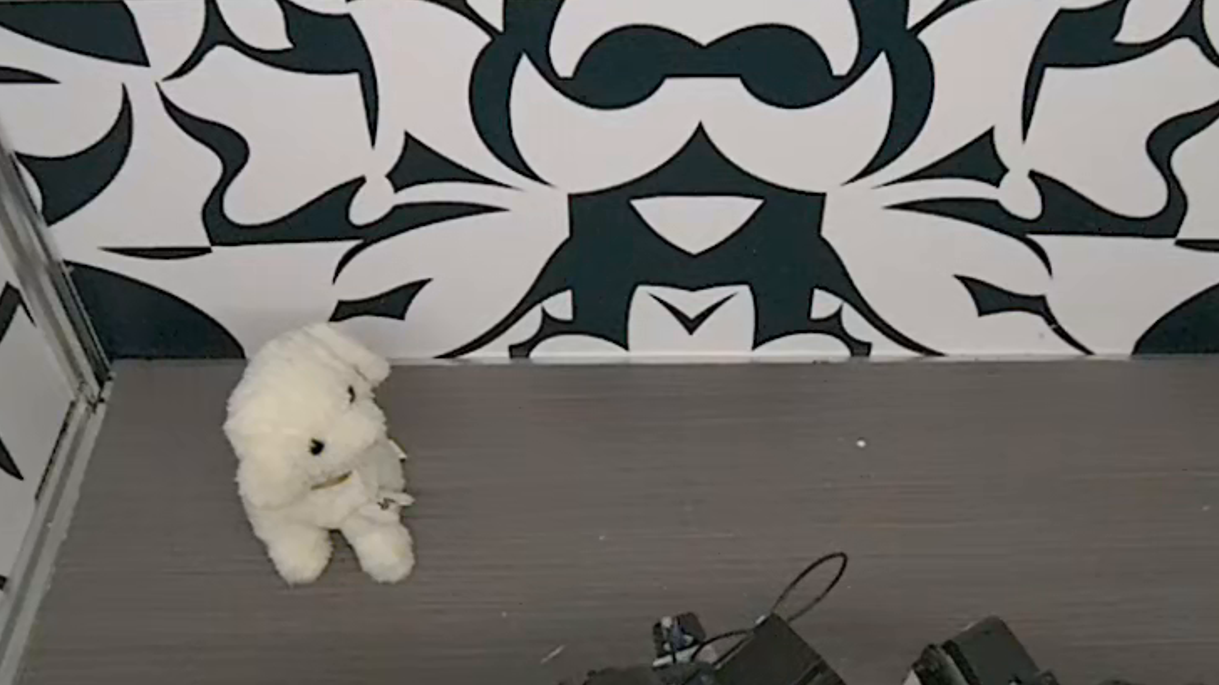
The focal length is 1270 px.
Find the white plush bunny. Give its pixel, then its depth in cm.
(315, 456), 94.4 cm
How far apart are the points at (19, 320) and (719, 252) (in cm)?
64.7
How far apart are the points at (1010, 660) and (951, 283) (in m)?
0.553
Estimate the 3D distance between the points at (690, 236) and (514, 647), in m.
0.412
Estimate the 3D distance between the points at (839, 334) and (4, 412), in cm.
77.1
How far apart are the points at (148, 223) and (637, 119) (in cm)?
45.2
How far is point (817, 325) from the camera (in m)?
1.236
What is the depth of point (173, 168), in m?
1.095
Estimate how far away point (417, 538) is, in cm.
108.7
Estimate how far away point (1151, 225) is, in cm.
115.5
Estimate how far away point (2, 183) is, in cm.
108.2
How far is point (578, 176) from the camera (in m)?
1.112
